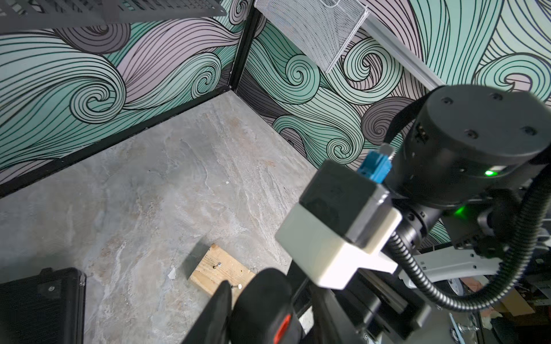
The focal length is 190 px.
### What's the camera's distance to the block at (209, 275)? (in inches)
15.3in

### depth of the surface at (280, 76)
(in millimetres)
705mm

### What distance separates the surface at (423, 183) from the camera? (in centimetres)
14.0cm

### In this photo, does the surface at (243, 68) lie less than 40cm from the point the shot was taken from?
no

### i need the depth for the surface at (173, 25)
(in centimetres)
45.3cm

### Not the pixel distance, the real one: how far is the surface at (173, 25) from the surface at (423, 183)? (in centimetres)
57.2cm

